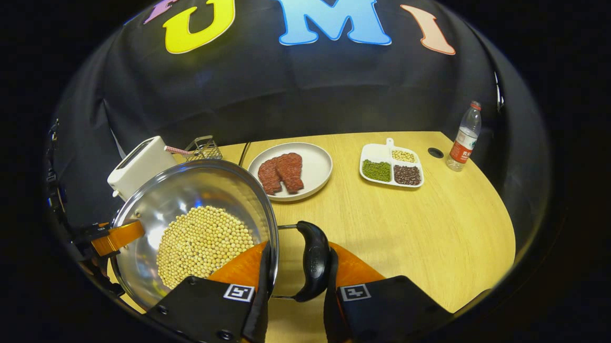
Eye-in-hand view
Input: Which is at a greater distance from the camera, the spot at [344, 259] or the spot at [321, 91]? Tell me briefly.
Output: The spot at [321, 91] lies farther out.
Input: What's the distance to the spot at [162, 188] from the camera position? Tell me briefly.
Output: About 198 mm from the camera.
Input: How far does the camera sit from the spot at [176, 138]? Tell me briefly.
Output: About 541 mm from the camera.
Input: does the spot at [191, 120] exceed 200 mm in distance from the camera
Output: Yes.
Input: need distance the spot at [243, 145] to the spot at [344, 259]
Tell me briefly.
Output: Around 542 mm.
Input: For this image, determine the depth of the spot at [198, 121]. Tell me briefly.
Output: Roughly 514 mm.
